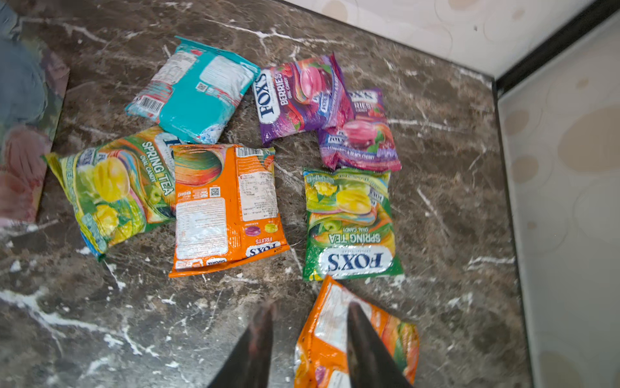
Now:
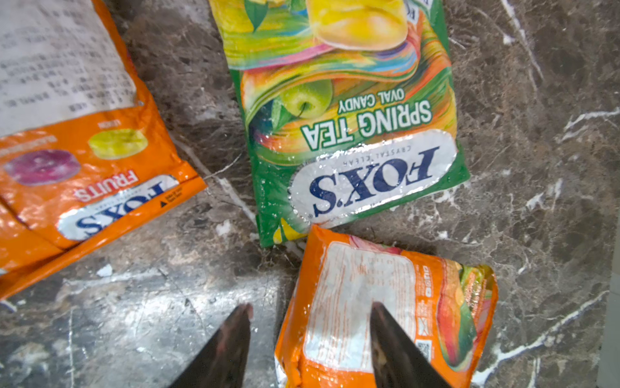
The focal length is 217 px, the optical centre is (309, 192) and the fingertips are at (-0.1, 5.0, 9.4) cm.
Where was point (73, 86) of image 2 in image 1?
[266, 210]
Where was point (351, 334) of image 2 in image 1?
[337, 328]
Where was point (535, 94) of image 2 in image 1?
[446, 241]
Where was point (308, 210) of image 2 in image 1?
[326, 267]
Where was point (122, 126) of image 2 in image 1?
[273, 222]
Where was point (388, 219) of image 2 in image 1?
[364, 287]
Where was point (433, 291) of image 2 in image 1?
[380, 324]
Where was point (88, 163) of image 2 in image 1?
[262, 232]
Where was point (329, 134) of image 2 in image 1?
[338, 238]
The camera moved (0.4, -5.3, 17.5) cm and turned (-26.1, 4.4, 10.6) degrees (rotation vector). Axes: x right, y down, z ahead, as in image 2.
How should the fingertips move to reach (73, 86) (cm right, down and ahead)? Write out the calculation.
Same point in image 1: (266, 210)
Lens distortion: small
With the camera's turn undone = (266, 210) rotated by (26.1, -4.4, -10.6) degrees = (240, 117)
Parallax in x = 240 − 73 = 167 px
Pixels from centre = 240 − 309 = -69 px
Depth = (focal length × move right − pixels from centre × move ahead) / parallax = (217 × 0.4 − (-69) × 17.5) / 167 = (86.8 − (-1207.5)) / 167 = 1294.3 / 167 = 7.8 cm
Right of the camera ≈ -8.5 cm
Down from the camera ≈ -3.6 cm
Offset = (right, down, depth) − fingertips = (-8.5, -3.6, 7.8) − (-0.1, 5.0, 9.4) = (-8.4, -8.6, -1.6) cm
Between the fingers? no
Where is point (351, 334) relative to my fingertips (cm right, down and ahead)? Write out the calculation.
Same point in image 1: (337, 328)
Lens distortion: small
With the camera's turn undone = (337, 328) rotated by (26.1, -4.4, -10.6) degrees = (330, 210)
Parallax in y = 210 − 334 = -124 px
Pixels from centre = 210 − 192 = 18 px
Depth = (focal length × move down − pixels from centre × move ahead) / parallax = (217 × (-5.3) − 18 × 17.5) / (-124) = (-1150.1 − 315) / (-124) = -1465.1 / (-124) = 11.8 cm
Right of the camera ≈ 2.3 cm
Down from the camera ≈ 7.3 cm
Offset = (right, down, depth) − fingertips = (2.3, 7.3, 11.8) − (-0.1, 5.0, 9.4) = (2.4, 2.3, 2.4) cm
Between the fingers? no
